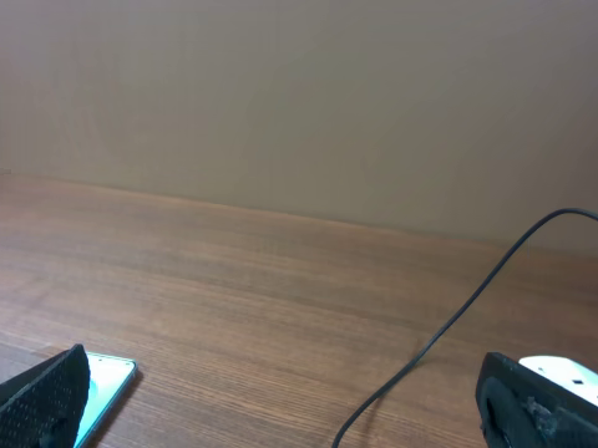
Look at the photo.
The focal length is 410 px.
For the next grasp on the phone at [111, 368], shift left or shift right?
left

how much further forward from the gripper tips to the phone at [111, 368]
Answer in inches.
7.0 in

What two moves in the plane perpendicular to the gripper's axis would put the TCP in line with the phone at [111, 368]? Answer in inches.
left by 5.6 in, down by 6.9 in

